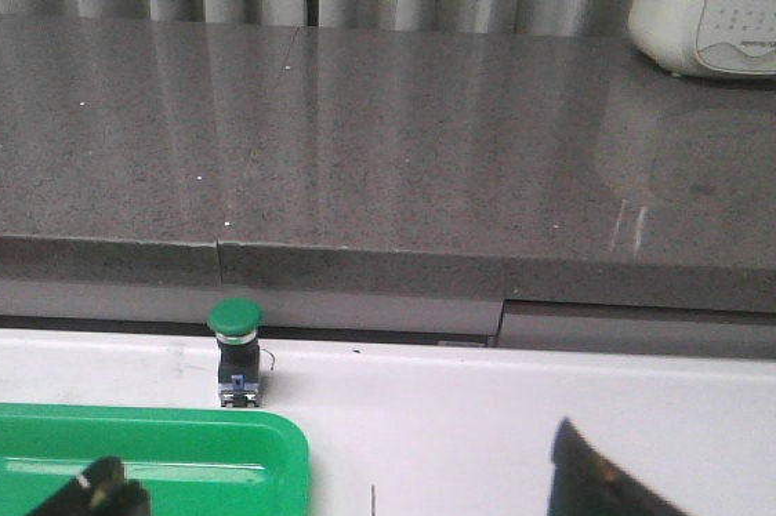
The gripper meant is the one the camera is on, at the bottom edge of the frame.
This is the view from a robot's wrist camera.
> Distance of the green cap seen at column 238, row 316 from the gripper fingertips, in millimetres?
371 millimetres in a straight line.
